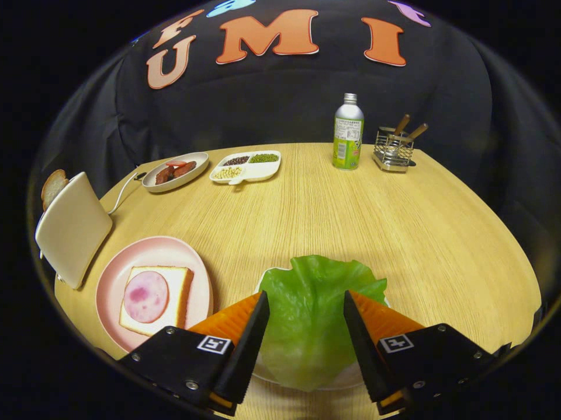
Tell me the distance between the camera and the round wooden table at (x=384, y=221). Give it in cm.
The round wooden table at (x=384, y=221) sits about 25.2 cm away.
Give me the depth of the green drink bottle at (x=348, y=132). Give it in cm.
Roughly 33.4 cm.
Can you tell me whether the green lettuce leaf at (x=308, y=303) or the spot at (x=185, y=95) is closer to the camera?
The green lettuce leaf at (x=308, y=303).
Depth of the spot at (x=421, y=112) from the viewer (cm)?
It's roughly 45.9 cm from the lens.
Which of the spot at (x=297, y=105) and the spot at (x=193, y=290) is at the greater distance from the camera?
The spot at (x=297, y=105), by depth.
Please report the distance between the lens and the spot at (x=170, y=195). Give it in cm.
Approximately 40.8 cm.
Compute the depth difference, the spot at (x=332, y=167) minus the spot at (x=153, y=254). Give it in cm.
Roughly 16.7 cm farther from the camera.
